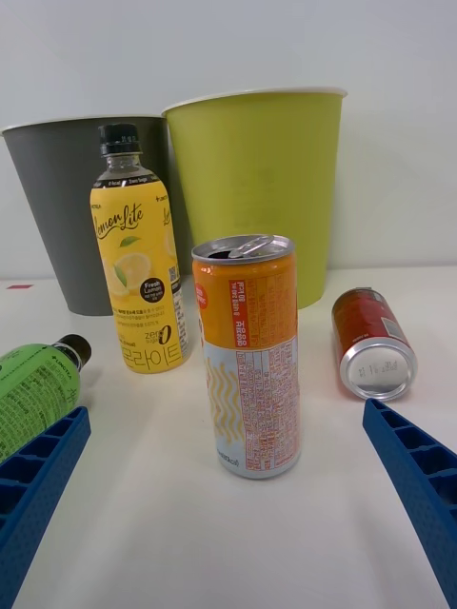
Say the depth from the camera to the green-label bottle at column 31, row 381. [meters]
About 0.239 meters.
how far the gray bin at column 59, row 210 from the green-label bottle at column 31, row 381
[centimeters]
About 24.6 centimeters.
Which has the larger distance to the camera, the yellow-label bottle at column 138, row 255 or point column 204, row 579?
The yellow-label bottle at column 138, row 255.
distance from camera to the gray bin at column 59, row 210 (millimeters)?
About 419 millimeters.
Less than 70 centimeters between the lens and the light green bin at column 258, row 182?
Yes.
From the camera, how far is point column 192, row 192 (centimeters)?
About 41.2 centimeters.
